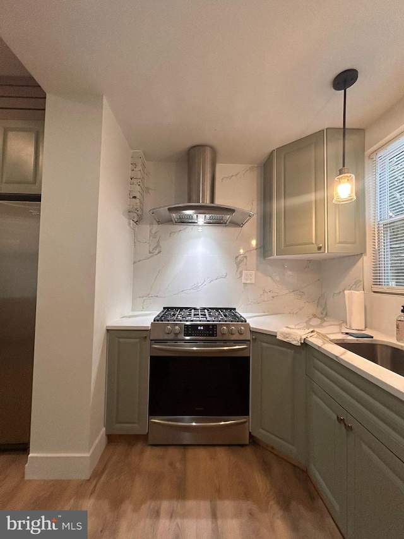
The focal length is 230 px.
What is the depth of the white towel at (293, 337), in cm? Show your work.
Edges: (277, 331), (313, 335)
Actual size ≈ 23.0 cm
Apparent size = √((313 − 277)² + (335 − 331)²) = 36 px
Distance from the camera = focal length × actual size / apparent size = 230 × 23.0 / 36 = 146.9 cm
